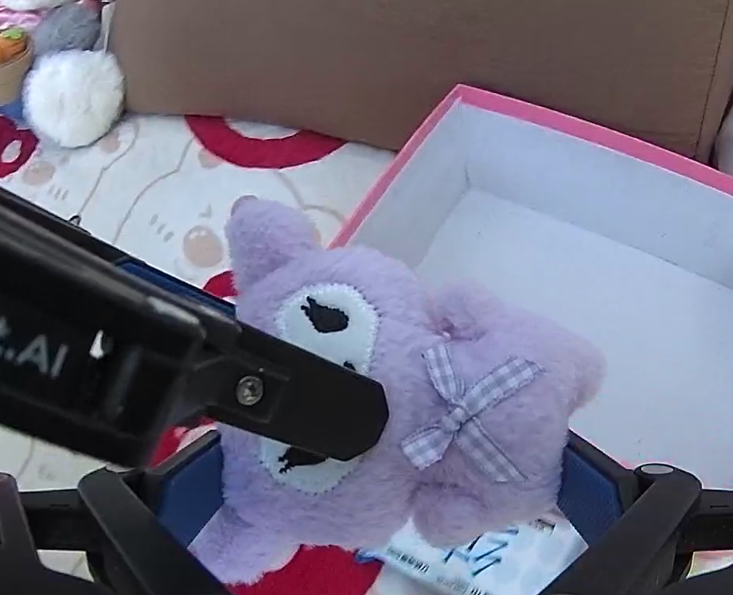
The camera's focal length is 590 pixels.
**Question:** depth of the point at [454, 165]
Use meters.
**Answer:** 0.442

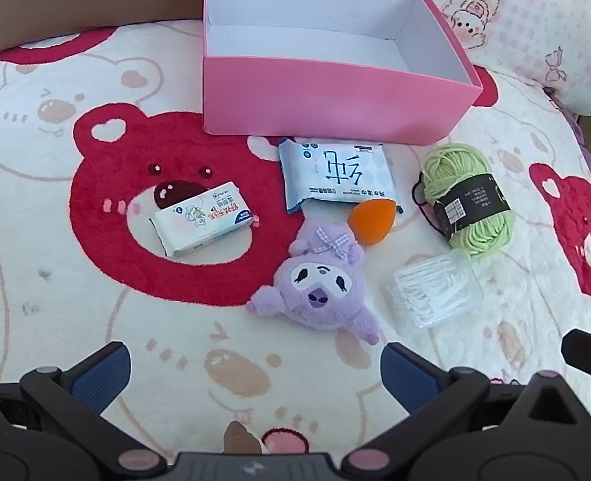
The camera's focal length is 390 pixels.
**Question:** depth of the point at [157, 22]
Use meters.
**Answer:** 0.455

